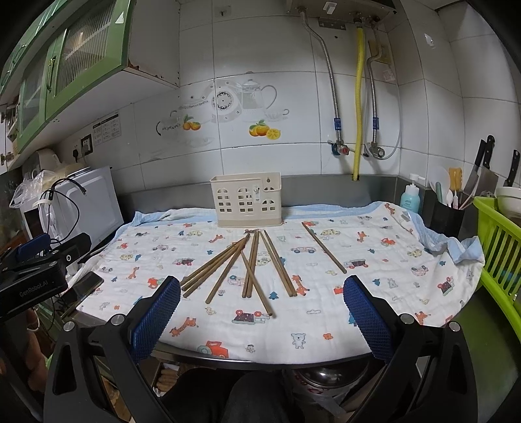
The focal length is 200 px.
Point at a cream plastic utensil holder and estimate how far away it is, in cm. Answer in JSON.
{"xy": [245, 198], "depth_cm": 54.4}
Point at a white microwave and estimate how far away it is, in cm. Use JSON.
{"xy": [100, 213], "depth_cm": 53.6}
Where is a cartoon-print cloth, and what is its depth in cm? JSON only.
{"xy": [312, 326], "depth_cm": 26.0}
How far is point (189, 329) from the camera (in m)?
0.267
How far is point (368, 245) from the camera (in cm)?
43.3
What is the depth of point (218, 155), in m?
0.637
